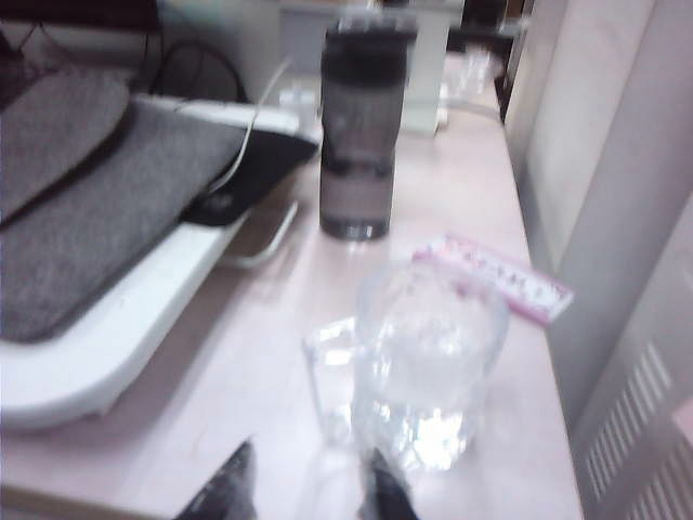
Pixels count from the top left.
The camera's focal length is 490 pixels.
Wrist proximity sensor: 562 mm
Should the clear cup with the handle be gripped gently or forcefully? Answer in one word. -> Gently
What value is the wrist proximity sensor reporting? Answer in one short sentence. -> The wrist proximity sensor reads 562 mm.
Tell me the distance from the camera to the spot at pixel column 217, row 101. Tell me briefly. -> It's about 68.2 centimetres away.
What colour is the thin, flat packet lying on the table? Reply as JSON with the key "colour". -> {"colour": "pink"}
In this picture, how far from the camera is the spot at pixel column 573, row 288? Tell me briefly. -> About 48.4 centimetres.
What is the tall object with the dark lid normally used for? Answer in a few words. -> Carrying and drinking beverages
